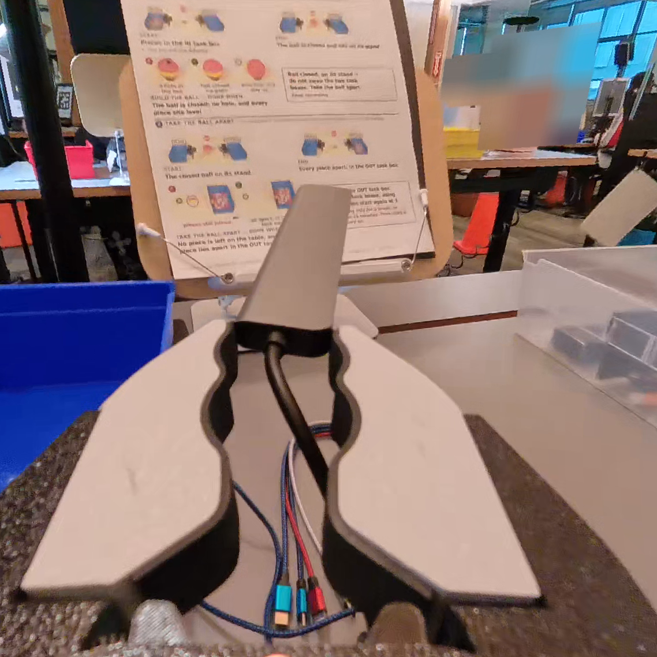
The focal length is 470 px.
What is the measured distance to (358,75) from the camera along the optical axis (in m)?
0.524

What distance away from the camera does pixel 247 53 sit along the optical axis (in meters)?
0.478

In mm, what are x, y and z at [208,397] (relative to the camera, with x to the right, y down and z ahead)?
(-26, 15, 93)

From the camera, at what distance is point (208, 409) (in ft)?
0.299

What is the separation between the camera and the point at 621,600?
0.063m

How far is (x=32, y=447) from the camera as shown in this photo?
1.129 ft

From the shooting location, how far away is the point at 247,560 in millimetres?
272

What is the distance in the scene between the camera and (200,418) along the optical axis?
87mm

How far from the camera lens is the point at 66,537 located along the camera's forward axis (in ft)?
0.203

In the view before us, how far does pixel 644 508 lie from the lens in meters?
0.346
